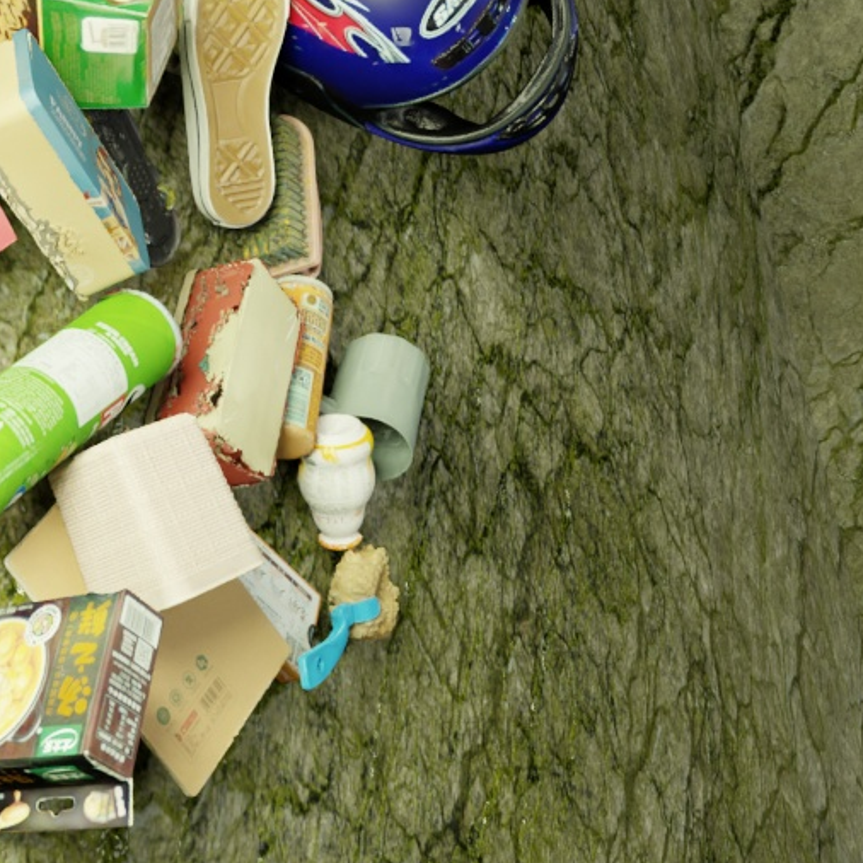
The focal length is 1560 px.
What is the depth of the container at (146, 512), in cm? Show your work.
Edge pixels: (113, 436), (188, 600)
Physical size ≈ 11.6 cm
Size in the image = √((188 - 113)² + (600 - 436)²) = 180 px
Depth = focal length · physical size / size in the image = 1560 · 11.6 / 180 = 100.5 cm
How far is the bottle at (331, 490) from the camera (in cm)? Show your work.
Edge pixels: (355, 415), (320, 544)
Physical size ≈ 10.9 cm
Size in the image = √((355 - 320)² + (544 - 415)²) = 134 px
Depth = focal length · physical size / size in the image = 1560 · 10.9 / 134 = 126.9 cm
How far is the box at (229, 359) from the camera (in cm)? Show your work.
Edge pixels: (264, 265), (226, 480)
Physical size ≈ 16.4 cm
Size in the image = √((264 - 226)² + (480 - 265)²) = 218 px
Depth = focal length · physical size / size in the image = 1560 · 16.4 / 218 = 117.4 cm
